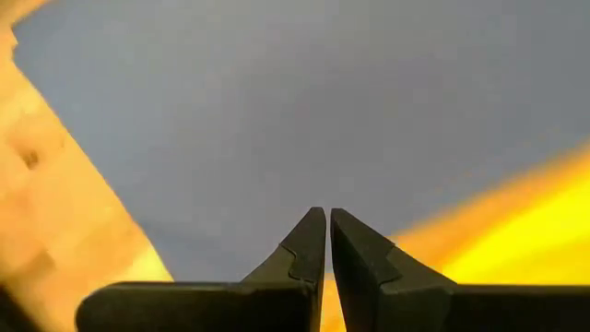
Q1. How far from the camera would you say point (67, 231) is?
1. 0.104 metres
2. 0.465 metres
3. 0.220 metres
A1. 3.

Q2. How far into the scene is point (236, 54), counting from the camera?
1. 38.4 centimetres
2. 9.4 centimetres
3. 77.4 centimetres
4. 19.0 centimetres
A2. 4.

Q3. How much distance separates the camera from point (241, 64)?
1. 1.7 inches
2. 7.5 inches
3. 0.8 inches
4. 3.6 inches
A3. 2.

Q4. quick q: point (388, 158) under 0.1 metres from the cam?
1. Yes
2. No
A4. 2.

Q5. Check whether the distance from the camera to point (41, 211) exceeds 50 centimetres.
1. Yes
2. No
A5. 2.

